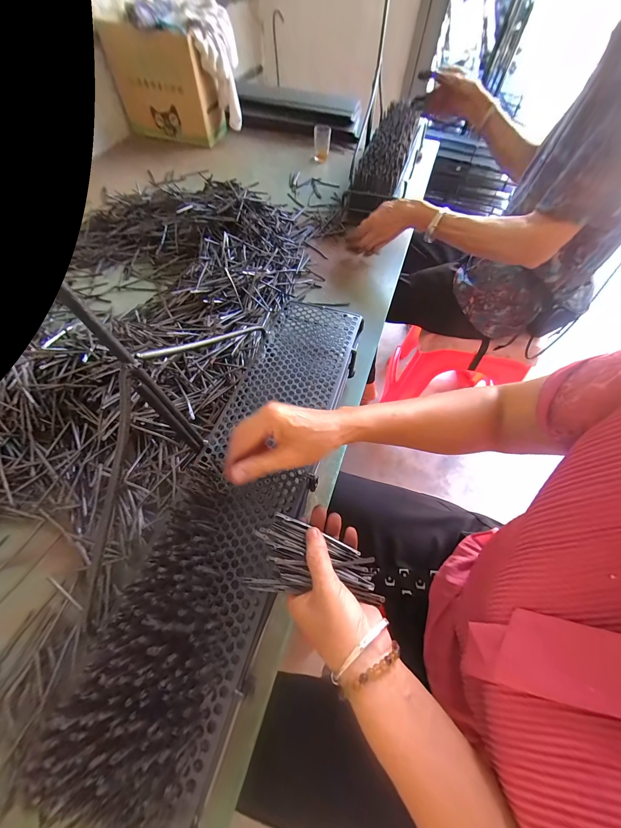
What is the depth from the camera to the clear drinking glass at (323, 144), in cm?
92.1
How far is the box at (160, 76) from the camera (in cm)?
91.8
